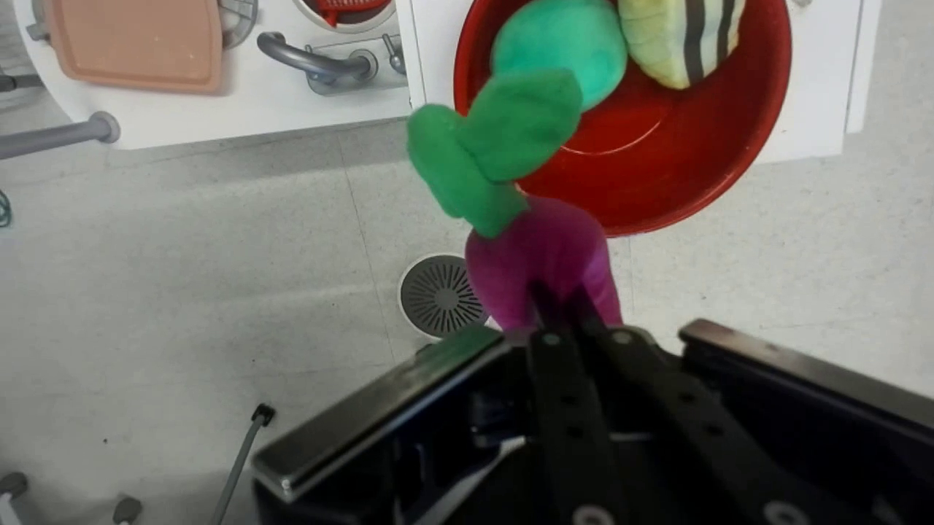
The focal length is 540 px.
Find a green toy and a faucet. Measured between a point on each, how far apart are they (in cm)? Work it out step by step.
Green toy: at (523, 117), depth ≈ 14.9 cm
Faucet: at (325, 68), depth ≈ 54.6 cm
Gap across the image ≈ 22.4 cm
Depth gap = 54.6 - 14.9 = 39.7 cm
Distance = sqrt(gap across the image^2 + depth gap^2) = sqrt(22.4^2 + 39.7^2) = 45.6 cm
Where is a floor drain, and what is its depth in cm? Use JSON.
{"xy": [439, 303], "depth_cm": 131.7}
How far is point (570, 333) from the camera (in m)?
0.131
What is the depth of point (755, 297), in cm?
124.6
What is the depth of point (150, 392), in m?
1.481
